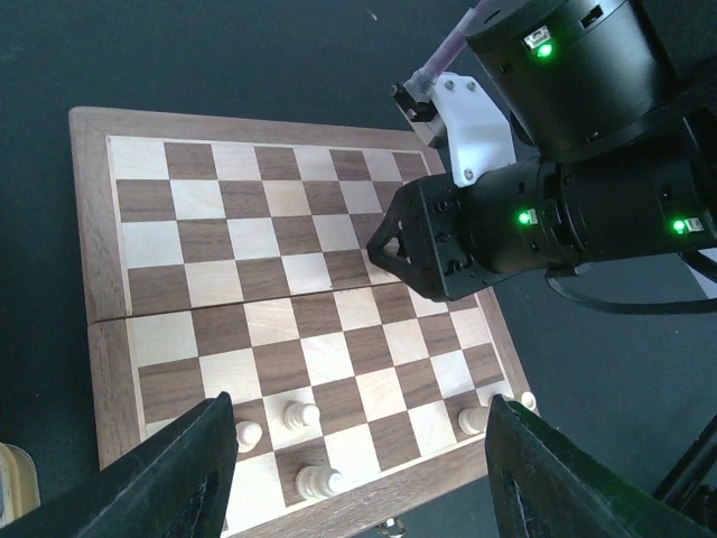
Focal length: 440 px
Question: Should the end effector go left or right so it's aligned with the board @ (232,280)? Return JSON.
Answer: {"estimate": "left"}

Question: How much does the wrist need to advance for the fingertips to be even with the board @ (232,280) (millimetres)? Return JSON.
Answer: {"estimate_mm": 169}

